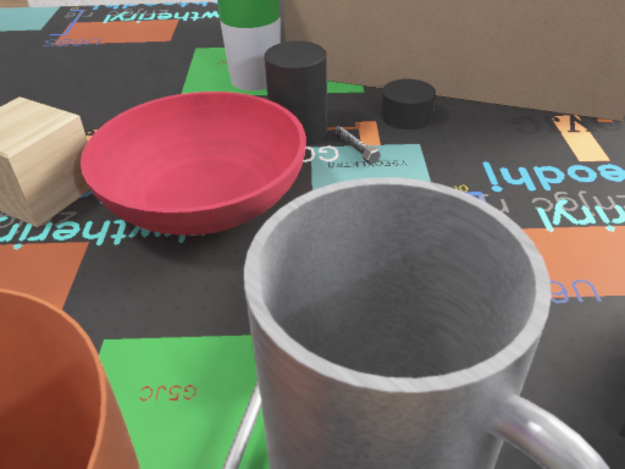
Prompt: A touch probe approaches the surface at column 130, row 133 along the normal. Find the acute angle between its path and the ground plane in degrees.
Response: 22 degrees.

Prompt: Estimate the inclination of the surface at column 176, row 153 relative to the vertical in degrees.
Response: 54 degrees.

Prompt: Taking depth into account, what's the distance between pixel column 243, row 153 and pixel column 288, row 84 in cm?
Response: 4.9 centimeters.

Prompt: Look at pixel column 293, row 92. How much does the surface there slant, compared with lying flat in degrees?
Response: 90 degrees.

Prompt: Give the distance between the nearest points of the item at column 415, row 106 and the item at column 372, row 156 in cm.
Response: 3.2 centimeters.

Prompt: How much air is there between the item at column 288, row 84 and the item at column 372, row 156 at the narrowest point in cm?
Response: 0.6 centimeters.

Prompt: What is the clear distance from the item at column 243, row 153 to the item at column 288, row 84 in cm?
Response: 1.0 centimeters.

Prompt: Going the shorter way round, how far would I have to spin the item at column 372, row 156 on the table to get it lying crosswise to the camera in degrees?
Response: 57 degrees.

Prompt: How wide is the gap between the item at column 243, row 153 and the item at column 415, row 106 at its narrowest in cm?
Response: 7.9 centimeters.

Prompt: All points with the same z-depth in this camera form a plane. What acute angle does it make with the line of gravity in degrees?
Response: 41 degrees.

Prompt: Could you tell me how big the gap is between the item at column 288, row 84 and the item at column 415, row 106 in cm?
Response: 3.9 centimeters.

